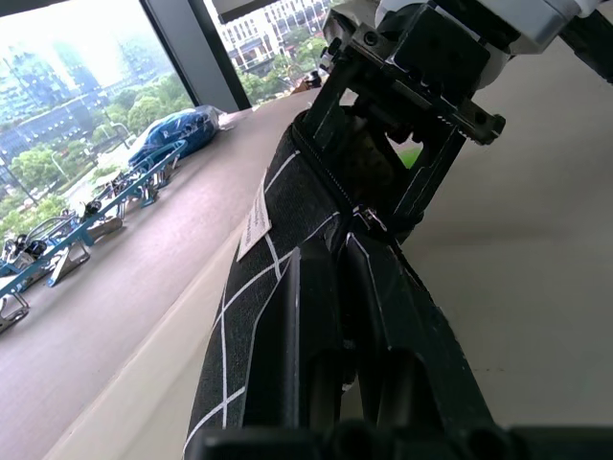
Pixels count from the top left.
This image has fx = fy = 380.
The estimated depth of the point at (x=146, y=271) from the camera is 326 millimetres.
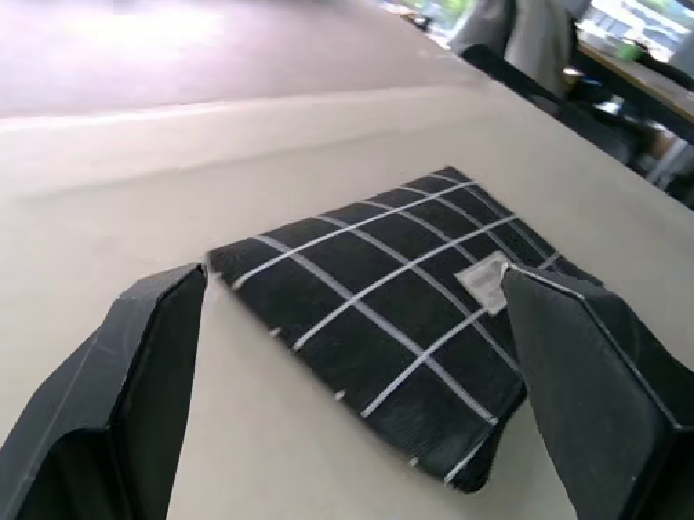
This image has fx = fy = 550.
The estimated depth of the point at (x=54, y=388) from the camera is 63 millimetres.
